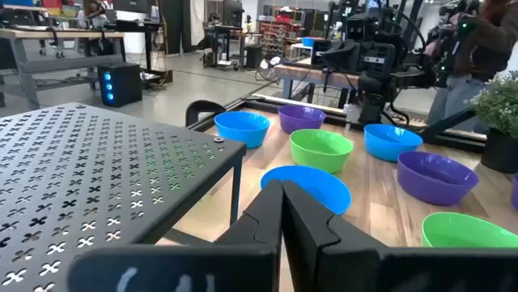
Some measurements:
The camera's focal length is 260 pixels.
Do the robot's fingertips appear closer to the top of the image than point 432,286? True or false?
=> True
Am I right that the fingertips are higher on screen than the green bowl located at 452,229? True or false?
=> True
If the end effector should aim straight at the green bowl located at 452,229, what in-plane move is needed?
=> Right by 233 mm; down by 155 mm
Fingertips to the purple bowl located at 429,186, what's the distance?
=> 401 mm
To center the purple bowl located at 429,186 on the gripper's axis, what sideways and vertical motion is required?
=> Right by 257 mm; down by 142 mm
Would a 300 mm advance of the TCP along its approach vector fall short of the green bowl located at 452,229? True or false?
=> False
